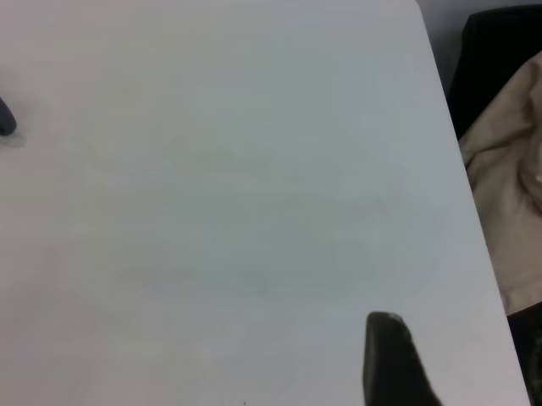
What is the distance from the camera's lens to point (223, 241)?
52.1cm

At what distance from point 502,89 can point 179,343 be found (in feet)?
1.90

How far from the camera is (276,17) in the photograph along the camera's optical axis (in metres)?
0.69

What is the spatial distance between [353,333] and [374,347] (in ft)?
1.29

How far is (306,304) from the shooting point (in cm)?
49.4

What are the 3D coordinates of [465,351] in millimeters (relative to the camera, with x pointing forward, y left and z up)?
(484, -185, -134)

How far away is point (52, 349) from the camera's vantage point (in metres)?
0.46

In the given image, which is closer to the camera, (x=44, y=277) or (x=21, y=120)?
(x=44, y=277)

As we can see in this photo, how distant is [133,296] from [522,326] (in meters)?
0.53

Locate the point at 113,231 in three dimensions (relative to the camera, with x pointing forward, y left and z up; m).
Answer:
(0.518, 0.154, -0.024)

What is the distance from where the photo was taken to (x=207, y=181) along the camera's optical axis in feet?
1.82

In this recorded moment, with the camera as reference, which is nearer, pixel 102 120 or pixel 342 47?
pixel 102 120

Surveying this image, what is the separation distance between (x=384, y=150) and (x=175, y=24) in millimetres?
315

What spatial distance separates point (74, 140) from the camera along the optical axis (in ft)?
1.86

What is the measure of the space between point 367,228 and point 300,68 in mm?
233

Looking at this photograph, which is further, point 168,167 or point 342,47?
point 342,47

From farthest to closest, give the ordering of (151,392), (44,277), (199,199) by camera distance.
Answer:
(199,199), (44,277), (151,392)

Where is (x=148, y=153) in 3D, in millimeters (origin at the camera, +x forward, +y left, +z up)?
(568, 129, 59)

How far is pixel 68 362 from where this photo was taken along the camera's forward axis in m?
0.45

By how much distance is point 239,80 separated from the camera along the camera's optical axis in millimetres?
631

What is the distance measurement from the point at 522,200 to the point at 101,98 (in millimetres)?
558

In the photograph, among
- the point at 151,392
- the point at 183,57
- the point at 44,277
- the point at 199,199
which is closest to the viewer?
the point at 151,392

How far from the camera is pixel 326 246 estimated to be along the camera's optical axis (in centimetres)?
52.7
